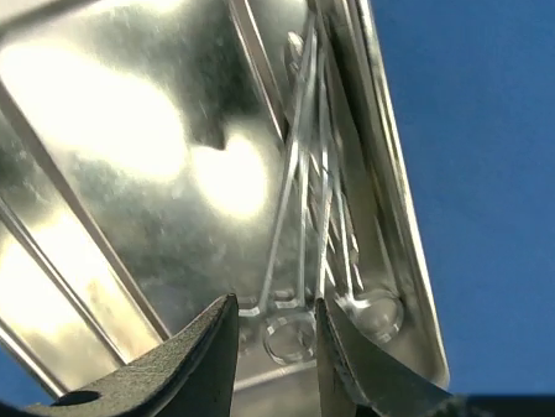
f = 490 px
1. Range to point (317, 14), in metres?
The camera is 0.174 m from point (317, 14).
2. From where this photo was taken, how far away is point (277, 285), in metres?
The depth is 0.230 m.
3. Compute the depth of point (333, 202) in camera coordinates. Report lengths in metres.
Depth: 0.209 m.
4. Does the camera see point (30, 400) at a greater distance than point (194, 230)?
Yes.
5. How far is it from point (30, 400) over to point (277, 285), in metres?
roughly 0.151 m
